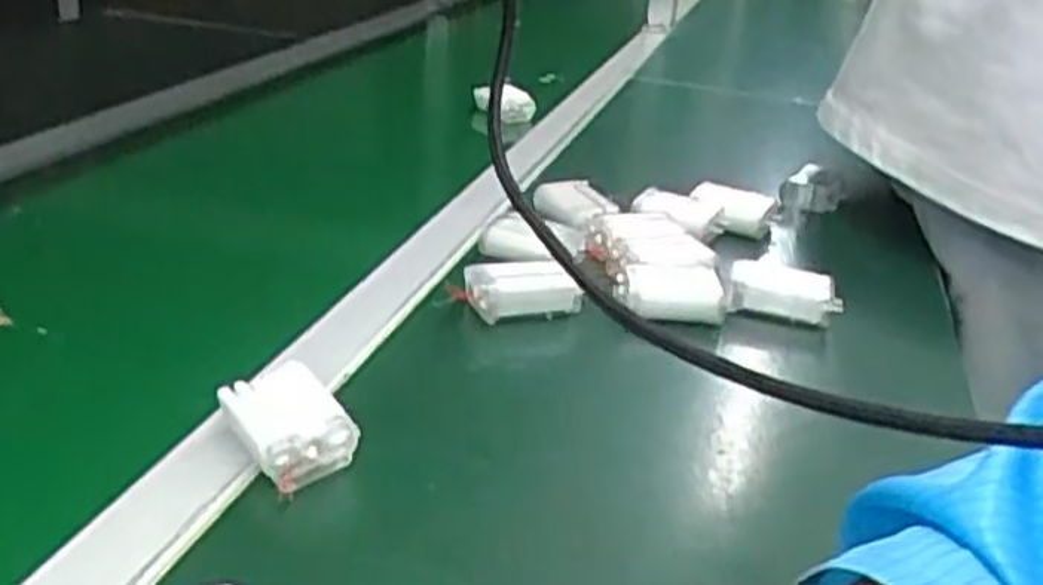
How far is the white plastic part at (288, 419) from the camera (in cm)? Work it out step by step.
Edges: (258, 376), (328, 475)
True span ≈ 5.1 cm
Span in pixels = √((328 - 258)² + (475 - 376)²) = 121 px
Focal length ≈ 1010 px
Distance from the camera = focal length · true span / span in pixels = 1010 · 5.1 / 121 = 42.6 cm
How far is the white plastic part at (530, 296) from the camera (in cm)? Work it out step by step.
Edges: (468, 300), (577, 285)
True span ≈ 6.2 cm
Span in pixels = √((577 - 468)² + (300 - 285)²) = 110 px
Distance from the camera = focal length · true span / span in pixels = 1010 · 6.2 / 110 = 56.9 cm
